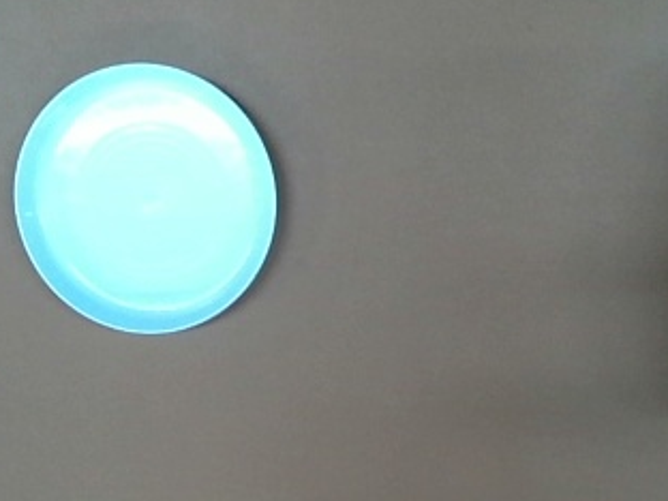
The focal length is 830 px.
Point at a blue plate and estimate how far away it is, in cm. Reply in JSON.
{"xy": [146, 187], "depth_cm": 58.7}
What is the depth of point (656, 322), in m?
0.585
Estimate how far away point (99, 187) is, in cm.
58.9
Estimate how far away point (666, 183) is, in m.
0.566
